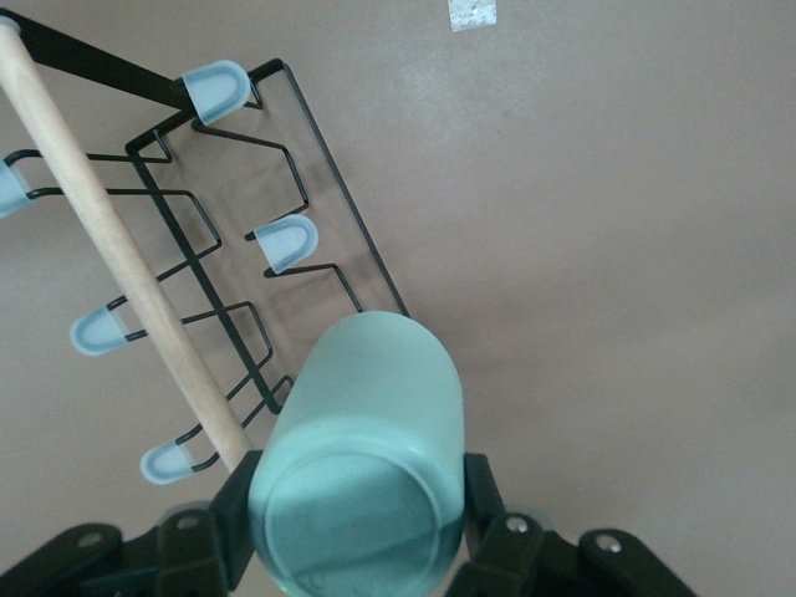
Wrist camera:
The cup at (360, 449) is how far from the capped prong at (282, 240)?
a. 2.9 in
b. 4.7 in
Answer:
b
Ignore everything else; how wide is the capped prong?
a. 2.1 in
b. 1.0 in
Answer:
b
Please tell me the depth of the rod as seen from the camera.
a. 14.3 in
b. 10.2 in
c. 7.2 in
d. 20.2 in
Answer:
c
